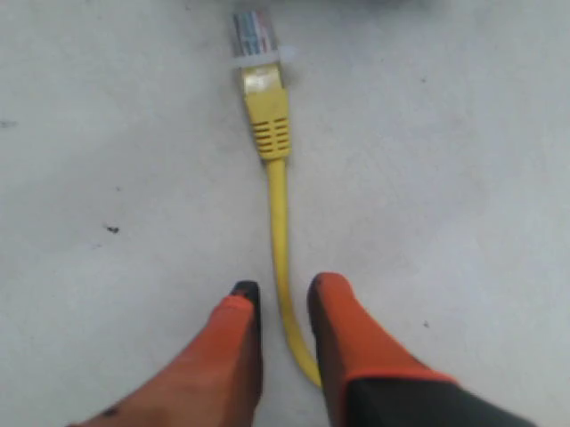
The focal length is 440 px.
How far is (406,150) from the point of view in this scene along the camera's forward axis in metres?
0.138

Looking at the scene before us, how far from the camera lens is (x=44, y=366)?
134 mm

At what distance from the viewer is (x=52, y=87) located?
0.386 ft

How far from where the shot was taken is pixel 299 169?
0.134 meters

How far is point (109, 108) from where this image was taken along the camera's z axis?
12.1 centimetres

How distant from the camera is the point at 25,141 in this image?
119 mm

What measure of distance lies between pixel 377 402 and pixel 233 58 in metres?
0.095

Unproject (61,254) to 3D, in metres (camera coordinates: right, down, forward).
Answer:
(-0.064, 0.017, 0.128)

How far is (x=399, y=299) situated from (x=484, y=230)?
0.120ft

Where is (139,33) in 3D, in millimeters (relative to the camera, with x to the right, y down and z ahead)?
(-39, -43, 118)

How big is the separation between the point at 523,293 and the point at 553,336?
2.4 centimetres

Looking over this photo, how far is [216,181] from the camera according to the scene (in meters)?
0.130

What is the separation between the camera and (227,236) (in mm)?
135

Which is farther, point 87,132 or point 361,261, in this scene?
point 361,261

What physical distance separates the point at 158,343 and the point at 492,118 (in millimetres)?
127
